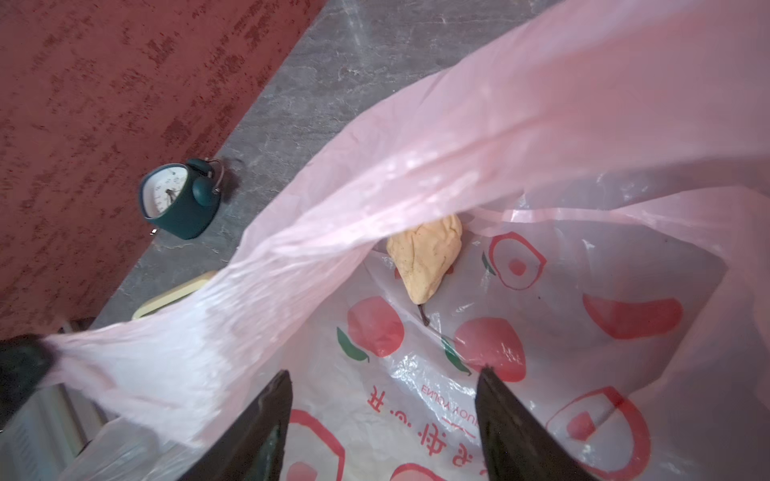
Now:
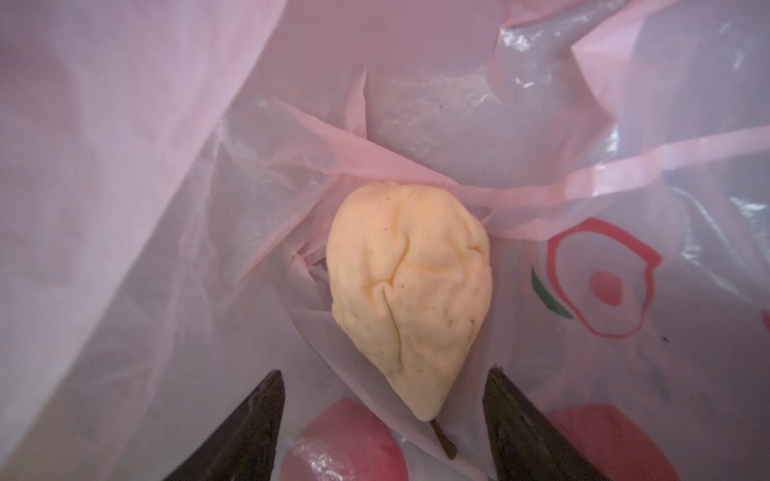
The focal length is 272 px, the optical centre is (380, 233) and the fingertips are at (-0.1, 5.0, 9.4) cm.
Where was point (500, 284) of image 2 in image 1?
[465, 251]
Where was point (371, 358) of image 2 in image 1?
[396, 265]
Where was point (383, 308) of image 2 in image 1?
[410, 241]
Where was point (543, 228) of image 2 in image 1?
[490, 231]
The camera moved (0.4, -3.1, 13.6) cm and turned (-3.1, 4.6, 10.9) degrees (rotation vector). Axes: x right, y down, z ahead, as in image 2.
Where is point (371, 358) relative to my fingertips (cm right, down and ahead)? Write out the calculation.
Match in image 1: (396, 265)
Lens distortion: small
With the camera's turn undone = (396, 265) rotated by (3.1, -4.6, -10.9) degrees = (379, 249)
Disparity in y = 249 − 358 = -109 px
Pixels from centre = 249 − 233 = 16 px
Depth = (focal length × move down − pixels from centre × move ahead) / disparity = (272 × (-3.1) − 16 × 13.6) / (-109) = (-843.2 − 217.6) / (-109) = -1060.8 / (-109) = 9.7 cm
Right of the camera ≈ -0.3 cm
Down from the camera ≈ 4.2 cm
From the fingertips = (right, down, depth) − fingertips = (-0.3, 4.2, 9.7) − (-0.1, 5.0, 9.4) = (-0.2, -0.8, 0.3) cm
Between the fingers? maybe
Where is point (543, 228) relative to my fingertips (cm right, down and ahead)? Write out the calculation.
Match in image 1: (490, 231)
Lens distortion: small
With the camera's turn undone = (490, 231) rotated by (3.1, -4.6, -10.9) degrees = (462, 198)
Disparity in x = 462 − 543 = -81 px
Pixels from centre = 462 − 380 = 82 px
Depth = (focal length × move right − pixels from centre × move ahead) / disparity = (272 × 0.4 − 82 × 13.6) / (-81) = (108.8 − 1115.2) / (-81) = -1006.4 / (-81) = 12.4 cm
Right of the camera = (x − centre x) × depth / focal length = (543 − 380) × 12.4 / 272 = 7.4 cm
Down from the camera = (y − centre y) × depth / focal length = (228 − 233) × 12.4 / 272 = -0.2 cm
From the fingertips = (right, down, depth) − fingertips = (7.4, -0.2, 12.4) − (-0.1, 5.0, 9.4) = (7.5, -5.2, 3.0) cm
Between the fingers? no
